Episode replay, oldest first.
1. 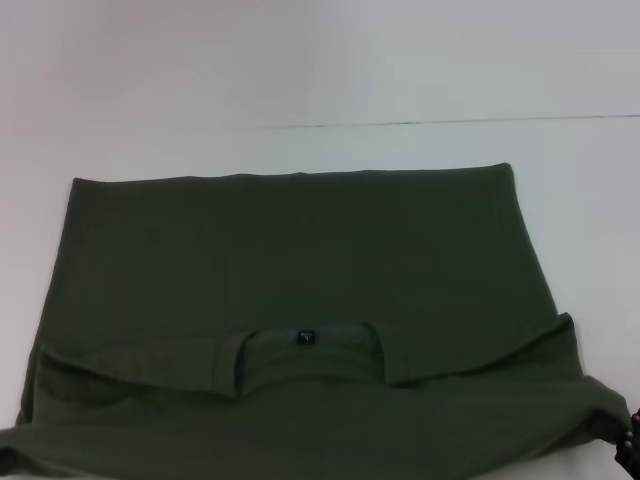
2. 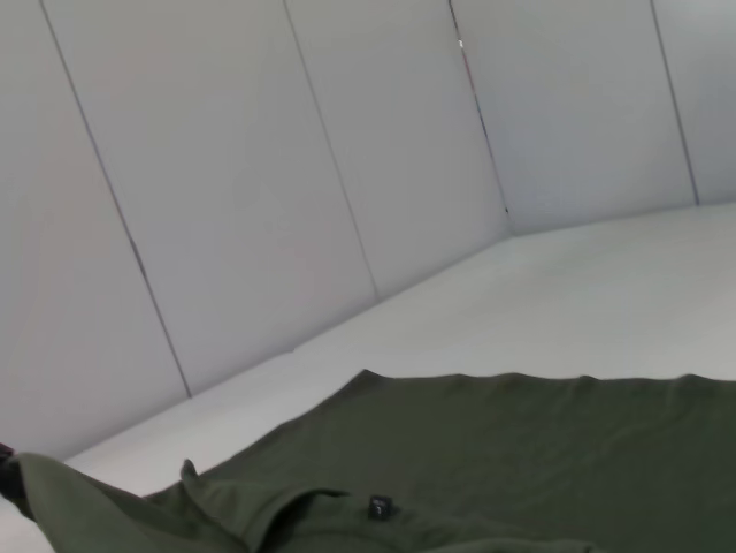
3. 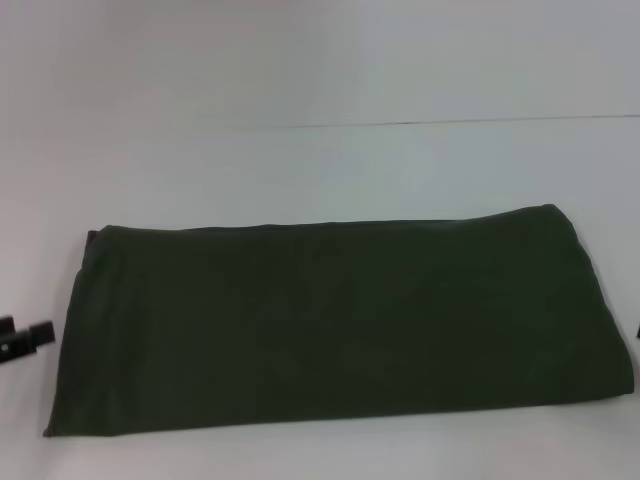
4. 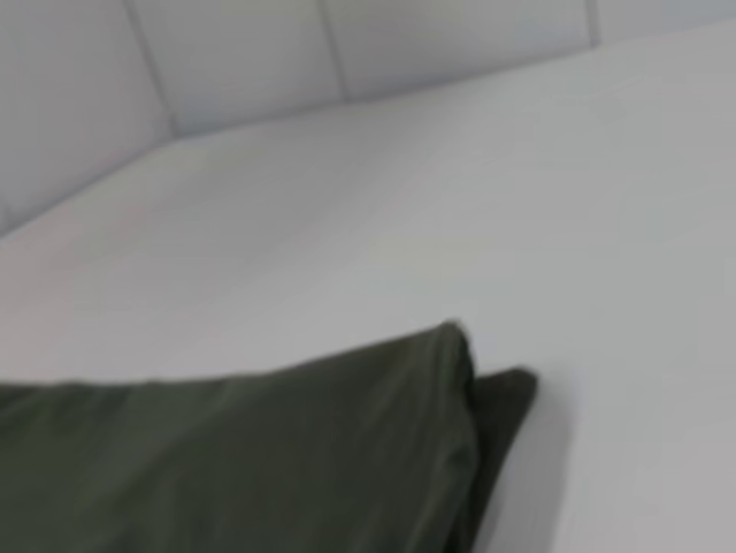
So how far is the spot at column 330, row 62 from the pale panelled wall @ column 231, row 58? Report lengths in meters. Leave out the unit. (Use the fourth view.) 0.189
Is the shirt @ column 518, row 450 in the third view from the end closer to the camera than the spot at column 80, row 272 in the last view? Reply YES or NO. YES
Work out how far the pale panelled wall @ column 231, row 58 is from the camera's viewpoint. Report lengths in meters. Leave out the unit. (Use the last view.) 1.197
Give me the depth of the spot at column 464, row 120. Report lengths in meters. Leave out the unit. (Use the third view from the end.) 1.357
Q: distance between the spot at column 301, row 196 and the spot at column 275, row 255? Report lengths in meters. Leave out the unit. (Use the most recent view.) 0.157
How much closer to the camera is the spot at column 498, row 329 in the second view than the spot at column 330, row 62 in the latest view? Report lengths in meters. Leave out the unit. 0.317
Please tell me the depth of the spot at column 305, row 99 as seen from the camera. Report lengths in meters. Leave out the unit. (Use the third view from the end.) 1.131
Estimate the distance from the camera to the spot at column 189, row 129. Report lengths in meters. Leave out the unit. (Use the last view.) 1.313
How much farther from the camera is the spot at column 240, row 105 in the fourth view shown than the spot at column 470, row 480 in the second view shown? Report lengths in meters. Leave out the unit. 0.772
